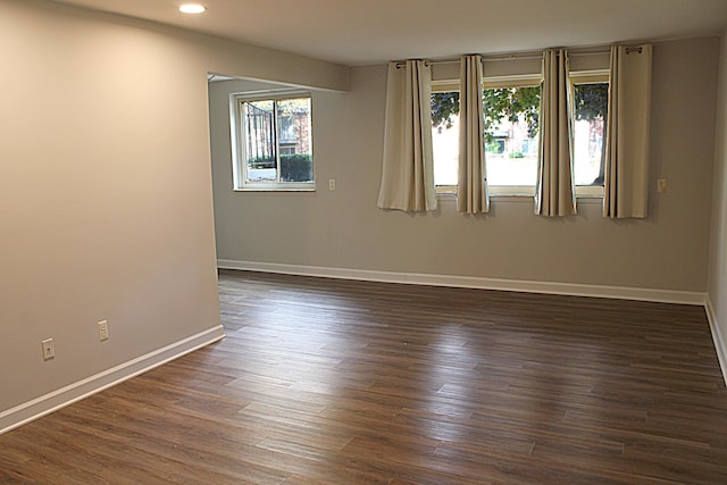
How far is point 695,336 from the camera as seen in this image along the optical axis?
4578 millimetres

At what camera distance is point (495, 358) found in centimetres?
421

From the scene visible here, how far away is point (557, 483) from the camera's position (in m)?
2.62

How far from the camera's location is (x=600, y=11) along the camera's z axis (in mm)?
4137

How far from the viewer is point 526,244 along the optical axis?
6.13 meters

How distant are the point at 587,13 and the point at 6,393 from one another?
423 centimetres

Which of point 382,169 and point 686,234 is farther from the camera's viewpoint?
point 382,169

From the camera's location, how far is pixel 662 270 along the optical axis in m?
5.61

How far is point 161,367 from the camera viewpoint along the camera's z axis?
13.8ft

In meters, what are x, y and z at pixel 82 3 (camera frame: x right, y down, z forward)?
(-1.61, -1.37, 3.53)

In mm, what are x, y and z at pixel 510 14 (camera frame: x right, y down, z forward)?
(993, -1541, 4160)

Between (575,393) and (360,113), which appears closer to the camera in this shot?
(575,393)

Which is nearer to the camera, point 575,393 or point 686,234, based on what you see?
point 575,393

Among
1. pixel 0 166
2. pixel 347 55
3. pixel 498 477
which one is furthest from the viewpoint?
pixel 347 55

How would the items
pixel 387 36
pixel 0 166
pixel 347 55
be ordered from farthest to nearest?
pixel 347 55 → pixel 387 36 → pixel 0 166

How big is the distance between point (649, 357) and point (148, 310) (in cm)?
340

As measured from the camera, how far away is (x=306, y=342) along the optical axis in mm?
4652

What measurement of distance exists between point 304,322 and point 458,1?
2.81 metres

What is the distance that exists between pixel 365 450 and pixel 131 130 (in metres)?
2.49

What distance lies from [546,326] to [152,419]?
3.07 m

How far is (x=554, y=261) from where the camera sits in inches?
237

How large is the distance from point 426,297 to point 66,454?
3732 mm

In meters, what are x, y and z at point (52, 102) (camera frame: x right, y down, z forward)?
(-1.74, -0.78, 3.45)
